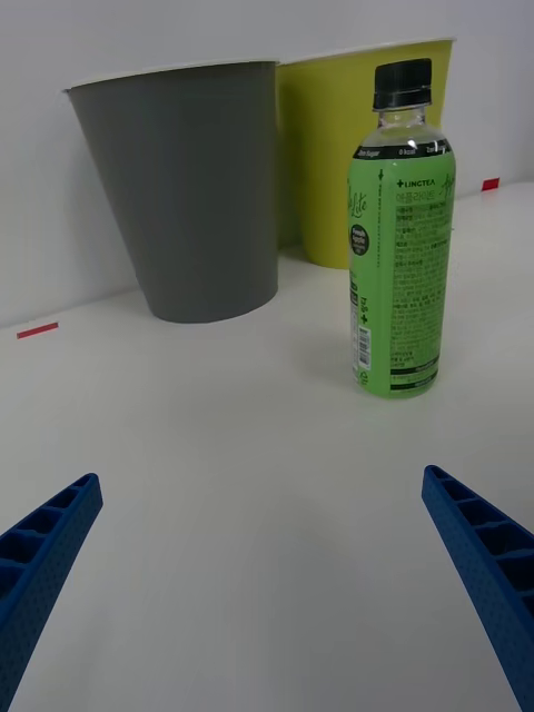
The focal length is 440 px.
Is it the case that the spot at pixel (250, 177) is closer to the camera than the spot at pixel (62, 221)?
yes

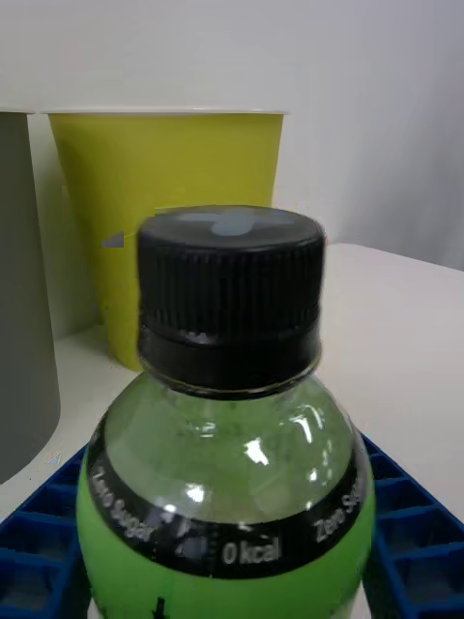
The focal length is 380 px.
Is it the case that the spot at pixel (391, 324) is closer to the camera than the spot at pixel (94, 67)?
no

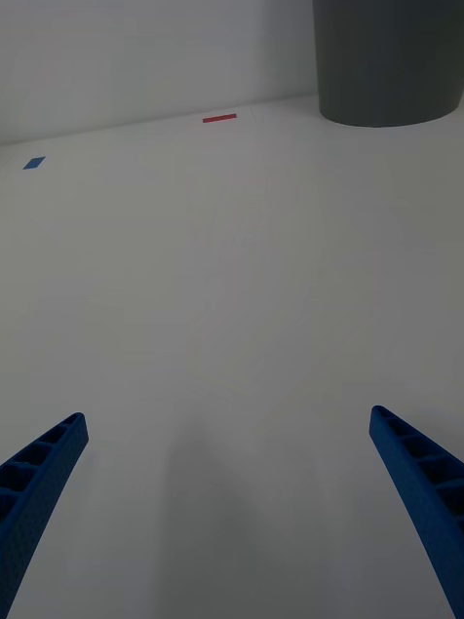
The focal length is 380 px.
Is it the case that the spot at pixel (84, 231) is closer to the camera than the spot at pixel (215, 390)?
no

